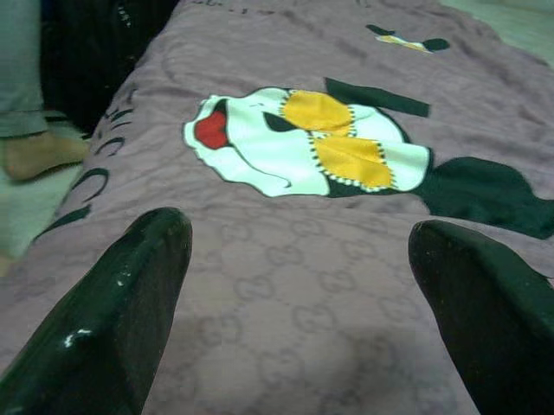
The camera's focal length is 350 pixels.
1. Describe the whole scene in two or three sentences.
A greyish-purple cloth with a large cartoon face in white, yellow, red and black is spread out and fills most of the view. Two dark gripper fingers reach in from the lower left and lower right. At the upper left, part of someone's leg and foot can be seen beside a dark, shiny item.
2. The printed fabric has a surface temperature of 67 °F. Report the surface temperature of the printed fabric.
67 °F
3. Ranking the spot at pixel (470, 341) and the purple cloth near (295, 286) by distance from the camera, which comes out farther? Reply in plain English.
the purple cloth near (295, 286)
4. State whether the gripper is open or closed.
Open, with its fingers apart.
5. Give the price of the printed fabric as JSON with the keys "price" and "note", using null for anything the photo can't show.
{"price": null, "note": "The price can't be told from the photo."}
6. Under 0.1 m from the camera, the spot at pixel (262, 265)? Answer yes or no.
no
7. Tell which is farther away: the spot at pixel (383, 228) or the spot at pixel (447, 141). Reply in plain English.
The spot at pixel (447, 141) is further away.
